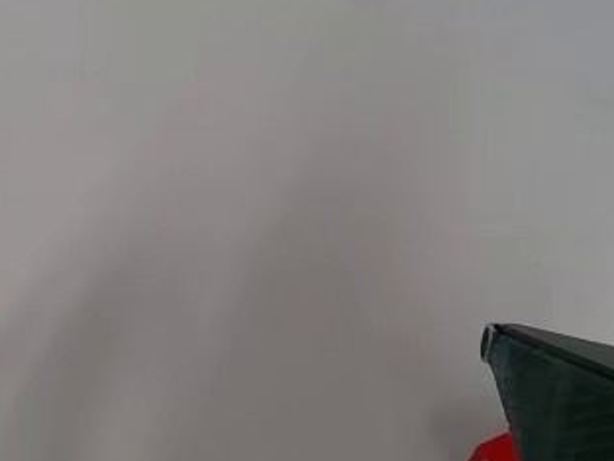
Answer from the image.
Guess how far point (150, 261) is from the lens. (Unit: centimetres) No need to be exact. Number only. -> 19
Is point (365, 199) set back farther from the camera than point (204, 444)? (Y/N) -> Y
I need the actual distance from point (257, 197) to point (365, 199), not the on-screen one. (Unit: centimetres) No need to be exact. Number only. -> 3
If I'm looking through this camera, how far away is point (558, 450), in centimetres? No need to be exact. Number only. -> 9
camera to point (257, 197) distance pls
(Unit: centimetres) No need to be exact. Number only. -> 21
